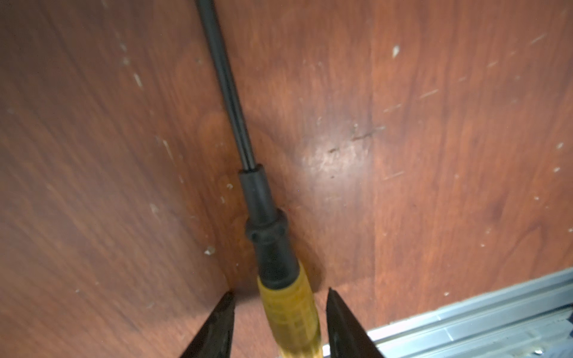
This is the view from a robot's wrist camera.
tool tip to the yellow-handled screwdriver near (266, 248) (millimetres): 38
